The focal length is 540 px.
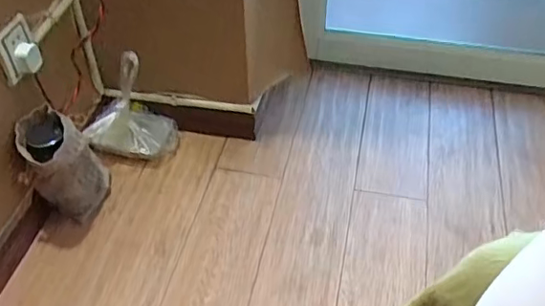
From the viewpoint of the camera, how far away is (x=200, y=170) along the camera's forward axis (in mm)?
1104

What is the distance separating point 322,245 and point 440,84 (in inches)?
21.26

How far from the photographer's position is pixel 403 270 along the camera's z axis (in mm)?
952

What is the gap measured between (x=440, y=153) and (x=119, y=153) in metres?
0.682

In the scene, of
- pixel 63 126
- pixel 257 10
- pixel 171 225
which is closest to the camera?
pixel 63 126

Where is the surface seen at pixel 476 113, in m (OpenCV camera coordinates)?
(0.461, -0.090, 1.216)

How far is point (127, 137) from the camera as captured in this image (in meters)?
1.082

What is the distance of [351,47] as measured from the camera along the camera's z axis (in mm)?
1348

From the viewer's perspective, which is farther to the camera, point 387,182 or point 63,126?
point 387,182

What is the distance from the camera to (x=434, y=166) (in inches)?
44.96

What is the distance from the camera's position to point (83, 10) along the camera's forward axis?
39.53 inches

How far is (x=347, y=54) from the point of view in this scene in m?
1.360

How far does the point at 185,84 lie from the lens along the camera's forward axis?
1.220 metres

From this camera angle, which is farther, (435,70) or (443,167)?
(435,70)

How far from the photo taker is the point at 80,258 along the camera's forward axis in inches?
36.78

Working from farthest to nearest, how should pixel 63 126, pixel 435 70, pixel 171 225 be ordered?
1. pixel 435 70
2. pixel 171 225
3. pixel 63 126

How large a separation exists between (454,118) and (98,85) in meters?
0.776

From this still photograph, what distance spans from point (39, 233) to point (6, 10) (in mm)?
394

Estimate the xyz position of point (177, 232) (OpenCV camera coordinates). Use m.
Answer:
(-0.178, 0.149, 1.008)

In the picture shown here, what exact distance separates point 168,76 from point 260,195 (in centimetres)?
34.2

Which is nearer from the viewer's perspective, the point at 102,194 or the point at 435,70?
the point at 102,194

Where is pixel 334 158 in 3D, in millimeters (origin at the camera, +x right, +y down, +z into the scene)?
(131, 11, 1140)

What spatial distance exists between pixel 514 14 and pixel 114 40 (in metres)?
0.913
